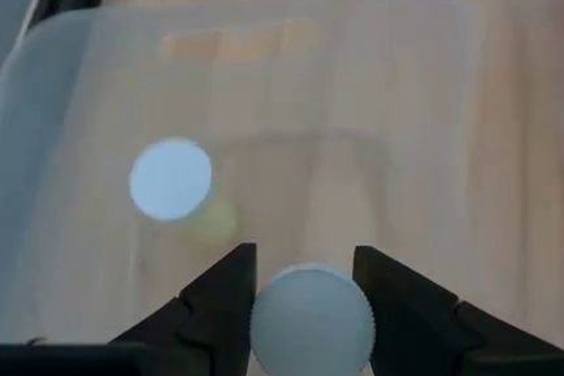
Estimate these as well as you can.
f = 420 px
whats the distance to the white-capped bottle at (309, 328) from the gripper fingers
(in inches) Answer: Measured at the fingertips, my distance to the white-capped bottle at (309, 328) is 1.1 in.
